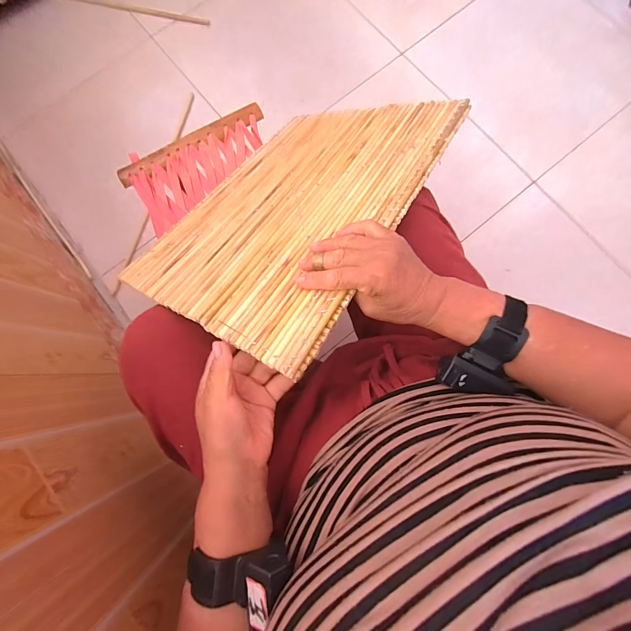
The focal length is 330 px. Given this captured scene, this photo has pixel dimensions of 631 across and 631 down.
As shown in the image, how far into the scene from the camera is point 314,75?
0.91 metres

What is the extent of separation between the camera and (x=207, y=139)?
59.2 centimetres

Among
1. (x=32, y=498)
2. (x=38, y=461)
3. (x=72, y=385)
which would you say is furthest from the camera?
(x=72, y=385)

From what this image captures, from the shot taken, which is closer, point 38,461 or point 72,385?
point 38,461

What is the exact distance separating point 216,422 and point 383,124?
459 millimetres

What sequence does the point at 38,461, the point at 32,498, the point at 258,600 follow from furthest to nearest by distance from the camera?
the point at 38,461 > the point at 32,498 > the point at 258,600

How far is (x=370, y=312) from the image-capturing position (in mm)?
337

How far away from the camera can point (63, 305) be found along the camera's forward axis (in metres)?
0.61

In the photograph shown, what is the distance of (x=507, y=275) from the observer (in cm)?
81.0

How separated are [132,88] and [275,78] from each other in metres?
0.39

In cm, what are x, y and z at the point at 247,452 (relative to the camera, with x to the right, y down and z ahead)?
(-6.0, 12.1, 29.4)

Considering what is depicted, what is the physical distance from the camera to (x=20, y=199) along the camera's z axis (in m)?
0.80

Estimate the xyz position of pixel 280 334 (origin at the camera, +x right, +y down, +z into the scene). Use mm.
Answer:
(-34, 19, 327)

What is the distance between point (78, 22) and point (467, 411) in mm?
1388

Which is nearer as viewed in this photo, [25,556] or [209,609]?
[209,609]

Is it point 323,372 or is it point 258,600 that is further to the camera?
point 323,372

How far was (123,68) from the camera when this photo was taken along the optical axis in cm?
92.6

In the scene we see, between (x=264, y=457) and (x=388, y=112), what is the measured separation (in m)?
0.51

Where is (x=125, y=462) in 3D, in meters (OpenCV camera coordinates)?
(-0.275, 0.212, 0.482)

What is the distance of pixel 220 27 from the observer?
0.93 metres

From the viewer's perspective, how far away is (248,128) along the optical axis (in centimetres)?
59.6

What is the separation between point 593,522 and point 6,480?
47.9cm

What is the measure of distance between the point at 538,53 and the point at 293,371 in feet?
4.17
